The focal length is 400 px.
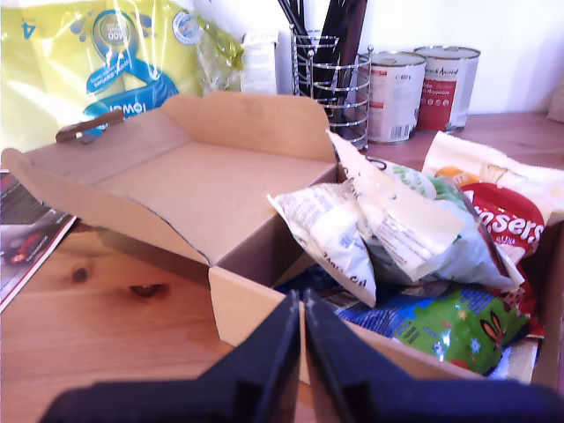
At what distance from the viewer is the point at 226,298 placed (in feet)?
0.830

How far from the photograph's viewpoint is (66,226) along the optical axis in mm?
413

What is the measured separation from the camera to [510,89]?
2.358ft

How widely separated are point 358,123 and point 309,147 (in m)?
0.214

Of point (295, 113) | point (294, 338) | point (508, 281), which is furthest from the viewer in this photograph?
point (295, 113)

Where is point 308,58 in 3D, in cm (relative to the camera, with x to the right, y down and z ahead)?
(2.9, -22.1, 55.9)

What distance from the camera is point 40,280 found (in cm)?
33.8

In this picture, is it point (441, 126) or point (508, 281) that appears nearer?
point (508, 281)

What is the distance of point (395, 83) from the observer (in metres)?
0.582

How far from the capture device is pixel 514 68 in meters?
0.700

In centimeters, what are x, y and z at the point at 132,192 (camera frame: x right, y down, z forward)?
(-14.9, -2.3, 38.2)

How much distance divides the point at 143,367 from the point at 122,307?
2.59 inches

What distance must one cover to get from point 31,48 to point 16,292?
0.325 meters

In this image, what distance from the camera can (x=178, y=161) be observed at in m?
0.442

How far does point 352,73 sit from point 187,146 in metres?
0.257

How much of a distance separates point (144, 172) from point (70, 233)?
0.094 metres

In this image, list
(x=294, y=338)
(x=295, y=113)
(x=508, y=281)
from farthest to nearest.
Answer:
(x=295, y=113) > (x=508, y=281) > (x=294, y=338)

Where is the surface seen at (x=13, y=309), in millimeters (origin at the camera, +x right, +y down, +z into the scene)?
(-211, 72, 307)

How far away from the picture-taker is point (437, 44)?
66.7 centimetres

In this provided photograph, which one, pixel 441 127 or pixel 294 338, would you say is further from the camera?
pixel 441 127

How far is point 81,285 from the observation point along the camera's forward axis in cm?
33.7

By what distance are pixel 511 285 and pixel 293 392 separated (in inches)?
8.59

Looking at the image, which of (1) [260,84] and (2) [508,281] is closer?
(2) [508,281]
